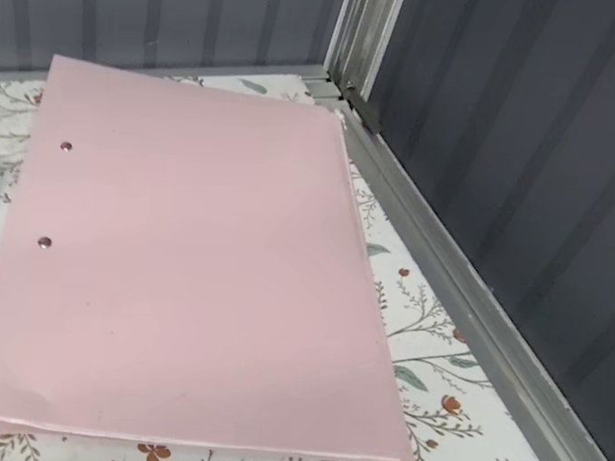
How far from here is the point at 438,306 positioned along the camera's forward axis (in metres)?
0.426

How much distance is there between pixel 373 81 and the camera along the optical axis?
24.70 inches

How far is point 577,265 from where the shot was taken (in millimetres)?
449

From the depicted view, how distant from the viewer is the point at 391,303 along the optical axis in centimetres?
41.6

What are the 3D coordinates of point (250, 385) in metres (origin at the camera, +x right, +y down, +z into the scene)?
(-0.034, 0.081, 0.331)

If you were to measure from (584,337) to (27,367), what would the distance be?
364 millimetres

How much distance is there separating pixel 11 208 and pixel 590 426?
411 millimetres

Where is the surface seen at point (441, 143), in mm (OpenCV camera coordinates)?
(111, -69, 564)

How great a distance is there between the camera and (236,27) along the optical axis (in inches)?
21.95

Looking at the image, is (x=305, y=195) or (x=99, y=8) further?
(x=99, y=8)

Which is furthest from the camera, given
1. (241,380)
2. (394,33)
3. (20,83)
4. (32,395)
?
(394,33)

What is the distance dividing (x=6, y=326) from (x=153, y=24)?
31.0 cm

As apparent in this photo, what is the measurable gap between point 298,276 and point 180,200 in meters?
0.094

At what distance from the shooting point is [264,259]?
1.315 ft

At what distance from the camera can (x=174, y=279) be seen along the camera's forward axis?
1.191ft

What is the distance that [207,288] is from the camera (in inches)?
14.50

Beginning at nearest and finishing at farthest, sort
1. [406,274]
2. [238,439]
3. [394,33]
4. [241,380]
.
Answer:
[238,439] → [241,380] → [406,274] → [394,33]

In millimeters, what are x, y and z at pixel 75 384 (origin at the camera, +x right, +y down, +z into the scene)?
(-120, 74, 292)

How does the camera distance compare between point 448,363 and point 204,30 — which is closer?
point 448,363

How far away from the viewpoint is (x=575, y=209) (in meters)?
0.448

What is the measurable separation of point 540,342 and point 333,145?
21.2cm

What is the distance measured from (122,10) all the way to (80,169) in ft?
0.561

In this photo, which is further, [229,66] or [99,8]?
[229,66]
